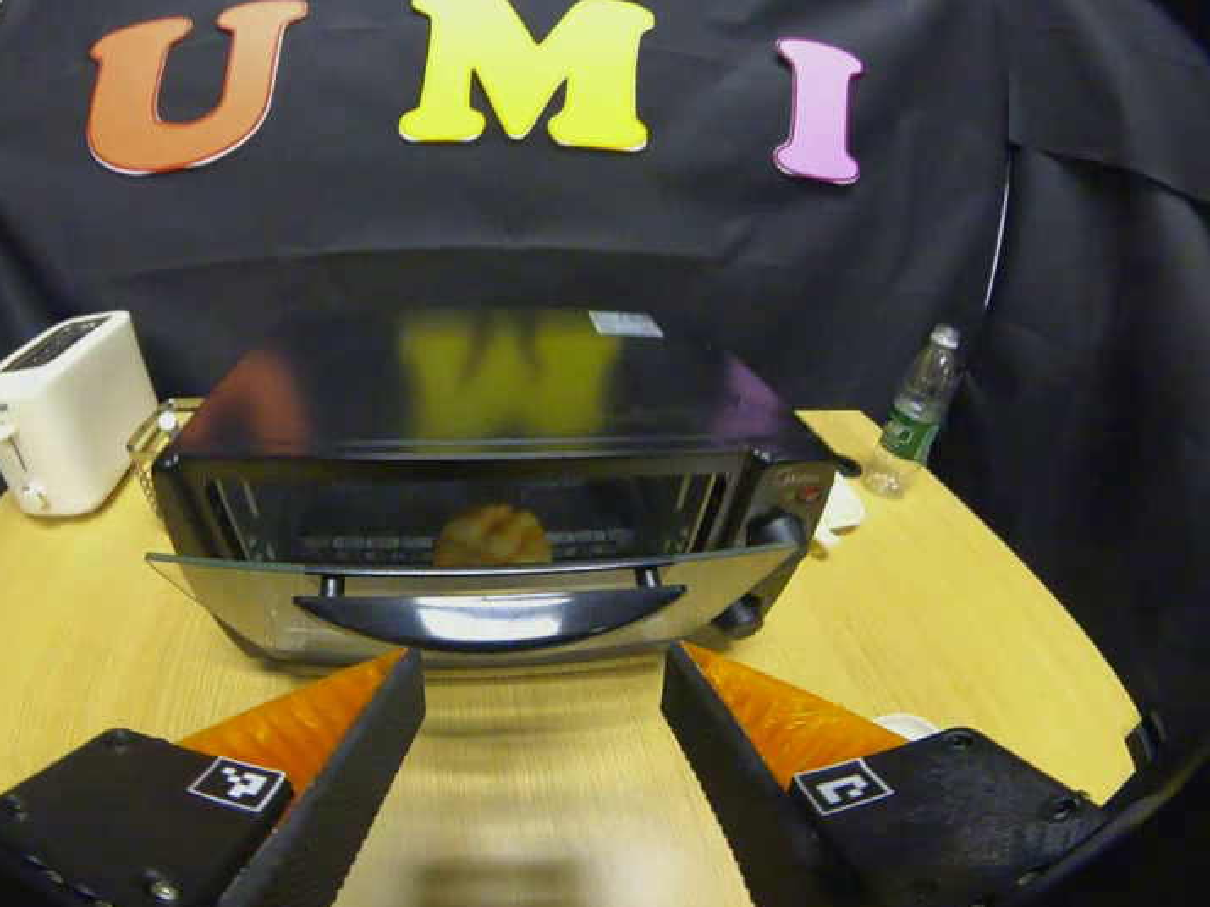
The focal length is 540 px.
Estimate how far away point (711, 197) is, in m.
0.65
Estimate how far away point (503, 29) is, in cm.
49.0
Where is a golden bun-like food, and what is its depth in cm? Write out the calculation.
Position in the image: (491, 535)
Endpoints: (438, 536), (544, 533)
Apparent size = √((544 - 438)² + (536 - 533)²) = 106 px
Real size ≈ 6.2 cm
Depth = focal length × real size / apparent size = 540 × 6.2 / 106 = 31.6 cm
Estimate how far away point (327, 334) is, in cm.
32.0
